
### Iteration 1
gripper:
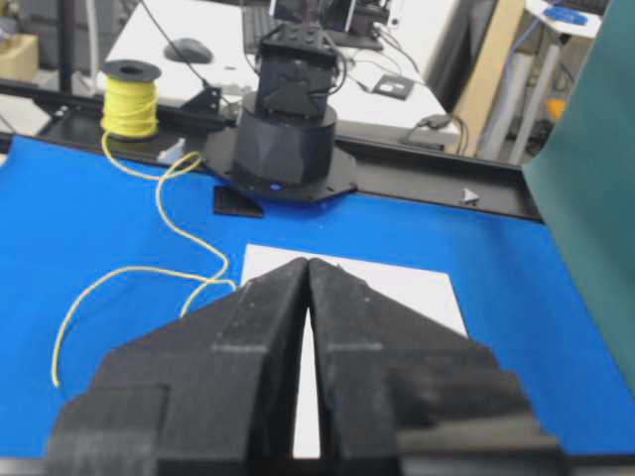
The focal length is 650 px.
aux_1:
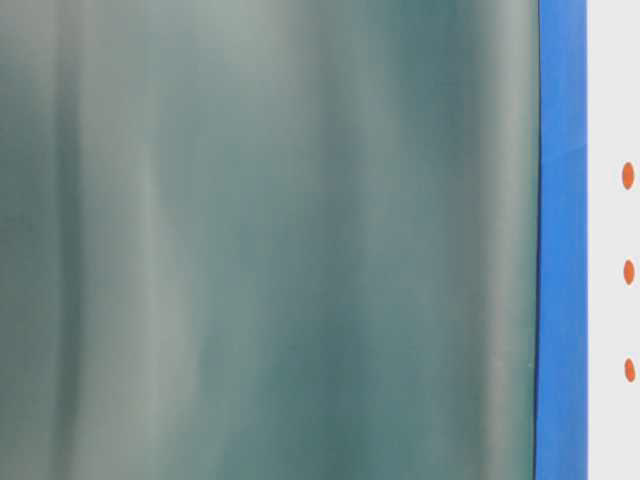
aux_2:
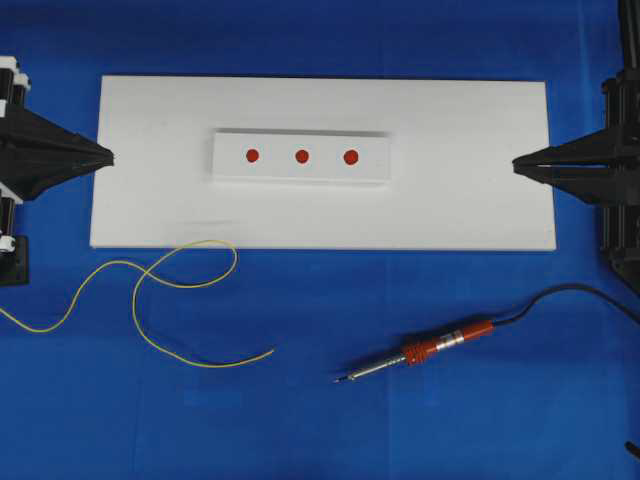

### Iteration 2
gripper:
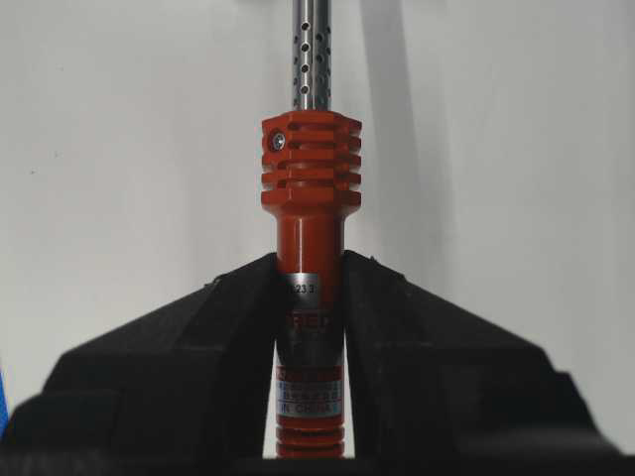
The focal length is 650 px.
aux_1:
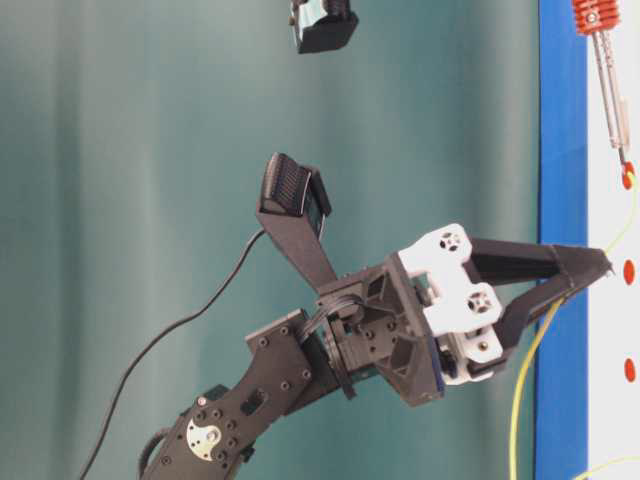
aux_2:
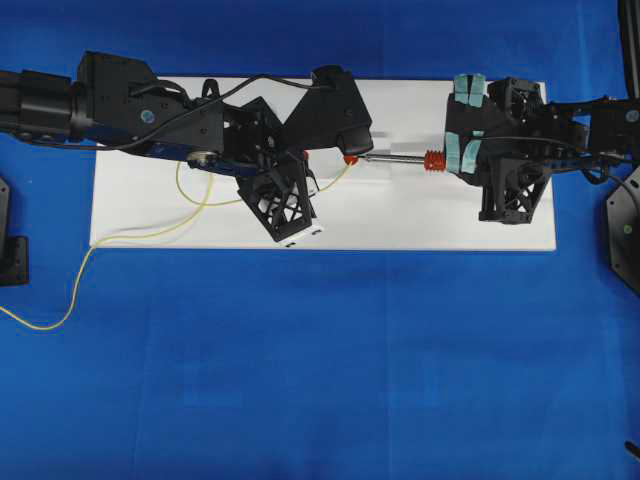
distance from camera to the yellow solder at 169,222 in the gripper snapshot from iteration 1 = 66.0 centimeters.
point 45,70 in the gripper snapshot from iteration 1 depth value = 293.2 centimeters.
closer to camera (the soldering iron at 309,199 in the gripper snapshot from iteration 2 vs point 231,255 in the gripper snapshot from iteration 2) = The soldering iron at 309,199 in the gripper snapshot from iteration 2.
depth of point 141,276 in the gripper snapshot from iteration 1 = 57.5 centimeters.
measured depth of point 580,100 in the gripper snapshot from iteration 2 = 22.0 centimeters.
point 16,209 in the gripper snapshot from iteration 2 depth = 22.1 centimeters.
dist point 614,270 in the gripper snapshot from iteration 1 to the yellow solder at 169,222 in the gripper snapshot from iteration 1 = 42.3 centimeters.
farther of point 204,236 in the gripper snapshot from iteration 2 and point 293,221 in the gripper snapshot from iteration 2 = Point 204,236 in the gripper snapshot from iteration 2.
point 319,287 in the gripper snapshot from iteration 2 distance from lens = 14.9 centimeters.
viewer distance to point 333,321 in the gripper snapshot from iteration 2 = 15.0 centimeters.
